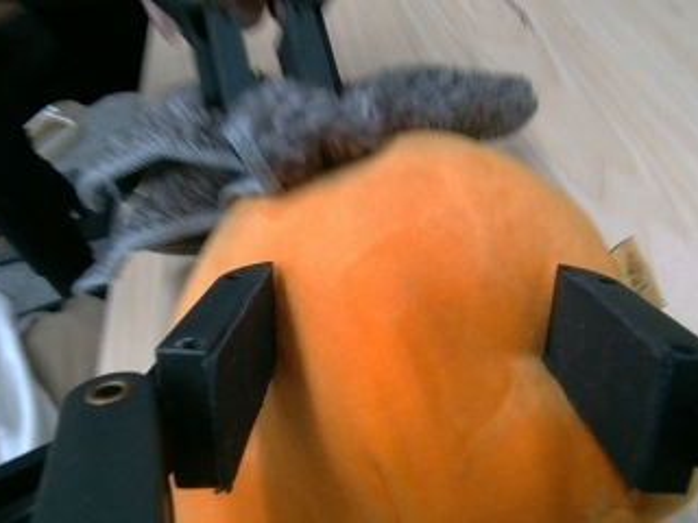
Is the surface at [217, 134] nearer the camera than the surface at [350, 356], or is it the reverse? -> The surface at [350, 356]
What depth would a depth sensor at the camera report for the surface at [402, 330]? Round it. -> 3 inches
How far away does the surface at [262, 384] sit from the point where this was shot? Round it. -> 3 inches
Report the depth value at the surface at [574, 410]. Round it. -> 3 inches
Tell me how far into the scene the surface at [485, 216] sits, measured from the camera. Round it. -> 4 inches
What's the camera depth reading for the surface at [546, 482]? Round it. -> 3 inches
